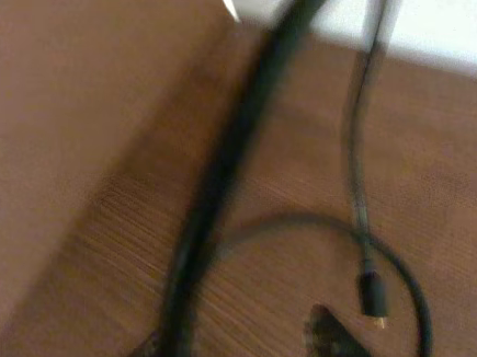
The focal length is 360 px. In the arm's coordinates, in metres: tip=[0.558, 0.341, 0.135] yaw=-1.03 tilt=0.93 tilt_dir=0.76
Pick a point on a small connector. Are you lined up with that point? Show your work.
Small connector: at (371, 286)
Where the gripper would land if lowered vertically: (323, 345)
Error right in the picture ≈ 0.032 m
Error up in the picture ≈ 0.034 m
Picture right, in the arm's axes = (cos(yaw), sin(yaw)) = (cos(-1.03), sin(-1.03)) = (0.515, -0.857)
Picture up, in the arm's axes = (-sin(yaw), cos(yaw)) = (0.857, 0.515)
Move = error right × picture right + error up × picture up = 0.032 × (0.515, -0.857) + 0.034 × (0.857, 0.515) = (0.046, -0.010) m
Target = tip + move = (0.558, 0.341) + (0.046, -0.010) = (0.604, 0.331) m
Length of the move = √(0.046² + (-0.010)²) = 0.047 m
Lined up (within 0.02 m)? 0.047 ≥ 0.02, so no
